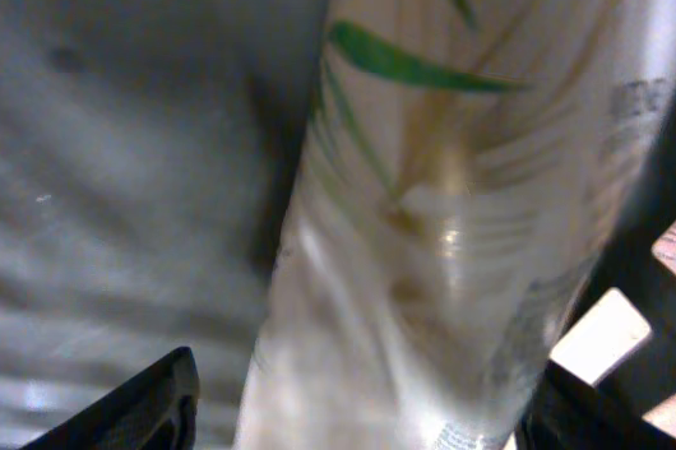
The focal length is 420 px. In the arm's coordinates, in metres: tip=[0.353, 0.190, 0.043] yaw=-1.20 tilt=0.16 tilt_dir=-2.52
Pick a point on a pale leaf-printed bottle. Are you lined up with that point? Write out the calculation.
Pale leaf-printed bottle: at (455, 221)
Where the gripper would land: (350, 367)
Offset right in the image: about 0.021 m
Offset up in the image: about 0.035 m
Image right, in the arm's axes = (cos(yaw), sin(yaw)) = (cos(-1.20), sin(-1.20)) = (0.362, -0.932)
Image up, in the arm's axes = (-sin(yaw), cos(yaw)) = (0.932, 0.362)
Move = offset right * image right + offset up * image up = 0.021 * (0.362, -0.932) + 0.035 * (0.932, 0.362) = (0.040, -0.007) m
New position = tip + move = (0.353, 0.190) + (0.040, -0.007) = (0.393, 0.183) m
Length of the move = sqrt(0.040^2 + (-0.007)^2) = 0.041 m
Lined up (within 0.02 m)? 0.041 >= 0.02, so no
